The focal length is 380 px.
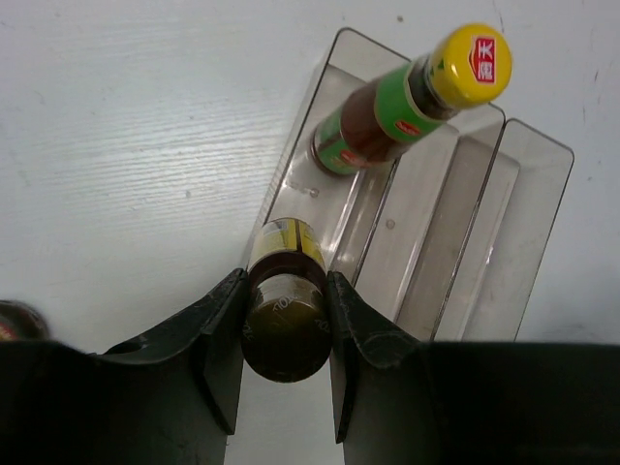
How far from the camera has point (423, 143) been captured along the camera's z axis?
360 mm

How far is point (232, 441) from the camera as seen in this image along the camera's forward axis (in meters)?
0.33

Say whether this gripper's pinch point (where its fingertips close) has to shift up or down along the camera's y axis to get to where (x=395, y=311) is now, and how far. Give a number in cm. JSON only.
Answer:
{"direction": "down", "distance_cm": 5.4}

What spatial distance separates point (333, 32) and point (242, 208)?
0.18 meters

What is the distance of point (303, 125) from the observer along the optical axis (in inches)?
12.81

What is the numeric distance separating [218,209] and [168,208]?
40 millimetres

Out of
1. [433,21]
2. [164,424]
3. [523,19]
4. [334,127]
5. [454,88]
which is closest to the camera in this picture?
[164,424]

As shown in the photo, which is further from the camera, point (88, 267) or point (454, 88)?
point (88, 267)

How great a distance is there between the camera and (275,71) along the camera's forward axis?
1.064ft

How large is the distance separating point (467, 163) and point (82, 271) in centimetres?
35.7

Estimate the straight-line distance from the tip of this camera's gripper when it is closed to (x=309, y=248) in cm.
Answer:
2.2

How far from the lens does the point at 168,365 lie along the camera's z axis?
0.06 m

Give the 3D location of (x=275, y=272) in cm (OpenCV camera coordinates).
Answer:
(-1.0, 1.4, 14.4)

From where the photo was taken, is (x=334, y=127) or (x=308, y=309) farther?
(x=334, y=127)

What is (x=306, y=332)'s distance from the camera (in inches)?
4.71

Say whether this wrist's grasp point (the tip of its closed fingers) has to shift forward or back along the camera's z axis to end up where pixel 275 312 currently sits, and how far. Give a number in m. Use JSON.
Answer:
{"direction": "back", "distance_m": 0.031}

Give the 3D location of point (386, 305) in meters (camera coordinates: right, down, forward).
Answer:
(0.078, 0.065, 0.357)

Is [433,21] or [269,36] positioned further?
[433,21]

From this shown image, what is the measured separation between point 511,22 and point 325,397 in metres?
0.41

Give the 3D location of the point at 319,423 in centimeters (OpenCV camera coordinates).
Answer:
(1.5, 17.1, 34.5)

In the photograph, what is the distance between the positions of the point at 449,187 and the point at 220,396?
32.8 centimetres

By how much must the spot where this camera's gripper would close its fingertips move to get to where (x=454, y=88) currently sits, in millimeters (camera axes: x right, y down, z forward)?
(68, -77, 5)

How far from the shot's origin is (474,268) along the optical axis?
0.38 metres

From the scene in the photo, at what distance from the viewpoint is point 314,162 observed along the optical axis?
33.4cm

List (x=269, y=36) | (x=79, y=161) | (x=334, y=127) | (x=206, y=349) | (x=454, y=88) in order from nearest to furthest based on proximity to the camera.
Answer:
(x=206, y=349)
(x=454, y=88)
(x=334, y=127)
(x=79, y=161)
(x=269, y=36)

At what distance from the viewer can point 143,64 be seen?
0.30 metres

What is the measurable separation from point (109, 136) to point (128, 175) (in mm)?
33
